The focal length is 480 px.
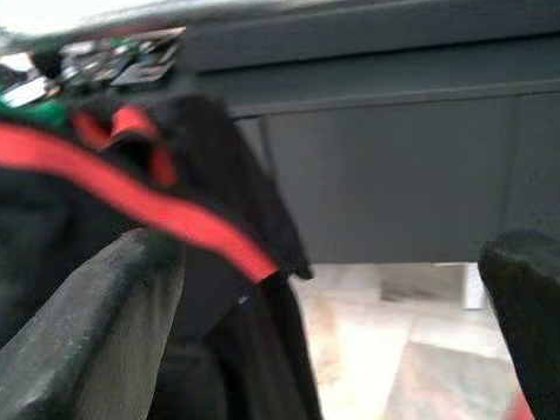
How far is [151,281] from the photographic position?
8.2 cm

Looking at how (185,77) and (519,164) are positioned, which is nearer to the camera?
(519,164)

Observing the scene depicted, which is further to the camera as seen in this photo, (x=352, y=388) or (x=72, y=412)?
(x=352, y=388)

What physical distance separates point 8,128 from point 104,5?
5.2cm

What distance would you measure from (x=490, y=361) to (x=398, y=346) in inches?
7.25

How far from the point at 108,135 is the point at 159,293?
0.124 metres

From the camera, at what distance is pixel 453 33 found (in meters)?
0.783

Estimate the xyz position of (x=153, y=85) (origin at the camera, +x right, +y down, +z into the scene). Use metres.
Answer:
(-0.231, -0.227, 0.890)

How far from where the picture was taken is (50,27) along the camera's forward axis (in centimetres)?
14.7

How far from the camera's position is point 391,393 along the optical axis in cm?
92.3

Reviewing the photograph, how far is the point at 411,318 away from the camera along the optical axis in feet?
3.459

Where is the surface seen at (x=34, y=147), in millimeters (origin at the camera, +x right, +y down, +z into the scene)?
(-82, -21, 163)

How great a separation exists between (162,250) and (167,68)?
886mm

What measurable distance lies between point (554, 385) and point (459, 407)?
36.07 inches

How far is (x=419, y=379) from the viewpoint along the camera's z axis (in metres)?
0.933

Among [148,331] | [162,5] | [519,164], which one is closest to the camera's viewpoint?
[148,331]

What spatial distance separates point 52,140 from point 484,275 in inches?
5.61

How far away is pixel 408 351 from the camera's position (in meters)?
0.988

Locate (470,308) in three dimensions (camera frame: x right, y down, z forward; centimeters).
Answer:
(42.3, 22.1, 103.9)

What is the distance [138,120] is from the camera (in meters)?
0.201

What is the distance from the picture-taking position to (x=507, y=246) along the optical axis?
89 mm

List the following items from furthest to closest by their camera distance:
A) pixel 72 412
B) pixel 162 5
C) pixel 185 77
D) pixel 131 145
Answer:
pixel 185 77, pixel 131 145, pixel 162 5, pixel 72 412
